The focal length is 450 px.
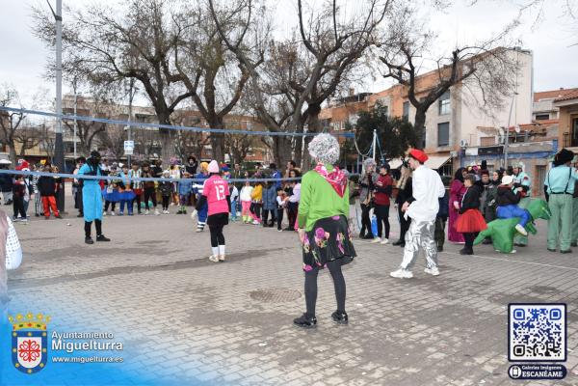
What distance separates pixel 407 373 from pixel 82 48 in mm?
23455

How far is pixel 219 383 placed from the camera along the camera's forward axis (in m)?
3.45

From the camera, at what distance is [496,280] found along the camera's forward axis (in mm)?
6918

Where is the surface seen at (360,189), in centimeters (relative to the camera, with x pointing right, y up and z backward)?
(182, 9, -1134)

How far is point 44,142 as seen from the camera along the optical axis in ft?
181

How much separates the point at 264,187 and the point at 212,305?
9066mm

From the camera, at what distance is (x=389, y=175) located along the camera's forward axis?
10539 millimetres

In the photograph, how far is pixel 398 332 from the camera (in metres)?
4.58

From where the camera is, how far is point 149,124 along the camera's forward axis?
1017cm

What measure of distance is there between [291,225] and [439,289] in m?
7.32

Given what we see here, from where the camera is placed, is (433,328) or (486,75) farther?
(486,75)

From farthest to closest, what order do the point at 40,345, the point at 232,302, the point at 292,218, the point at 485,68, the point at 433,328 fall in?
the point at 485,68 > the point at 292,218 > the point at 232,302 > the point at 433,328 > the point at 40,345

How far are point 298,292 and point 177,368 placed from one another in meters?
2.61

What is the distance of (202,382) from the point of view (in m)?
3.46

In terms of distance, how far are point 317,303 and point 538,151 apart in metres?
37.7

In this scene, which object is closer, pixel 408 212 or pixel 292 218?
pixel 408 212

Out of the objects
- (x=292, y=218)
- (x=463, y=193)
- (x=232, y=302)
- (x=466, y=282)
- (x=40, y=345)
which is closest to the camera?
(x=40, y=345)

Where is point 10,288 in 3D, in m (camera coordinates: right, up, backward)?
(-3.77, -1.28, -6.04)

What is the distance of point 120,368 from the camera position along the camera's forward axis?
3.71m

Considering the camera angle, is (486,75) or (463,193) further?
(486,75)

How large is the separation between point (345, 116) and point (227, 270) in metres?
50.4

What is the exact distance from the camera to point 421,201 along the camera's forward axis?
22.4 feet

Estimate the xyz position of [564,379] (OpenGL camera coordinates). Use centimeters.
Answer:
(221, -150, -359)
